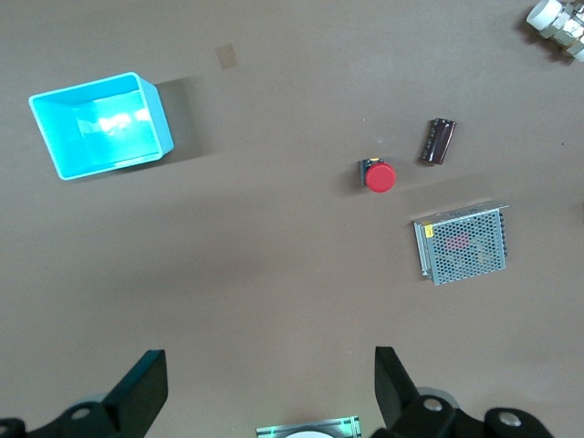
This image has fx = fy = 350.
Question: need distance the surface at (178, 331) to the surface at (324, 32)
In centimetres, please. Number only.
Answer: 52.3

Question: what is distance of the surface at (311, 172) to the camera
In centimetres, please. Number only.
Answer: 53.0

Question: Report the point-to-point distance between the surface at (161, 184) and the surface at (114, 216). In centimetres, please. Number only.
Answer: 9.4

Question: The surface at (311, 172) from the surface at (230, 247), distance in centimetres? Number only.
Answer: 17.6

